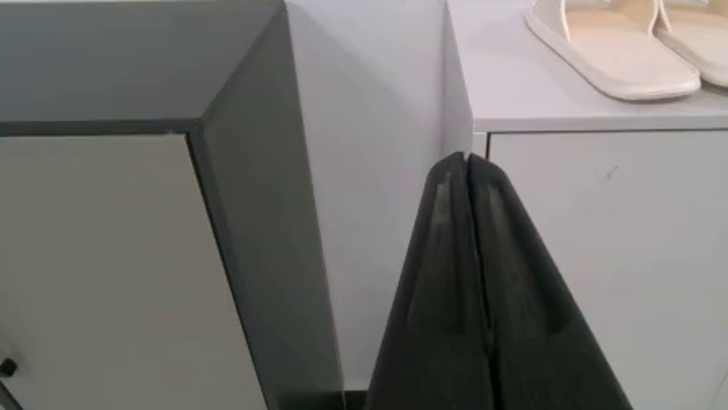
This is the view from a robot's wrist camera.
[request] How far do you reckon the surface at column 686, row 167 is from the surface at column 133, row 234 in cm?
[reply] 44.2
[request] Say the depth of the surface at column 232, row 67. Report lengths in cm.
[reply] 45.9
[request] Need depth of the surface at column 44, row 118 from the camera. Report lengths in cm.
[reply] 39.8
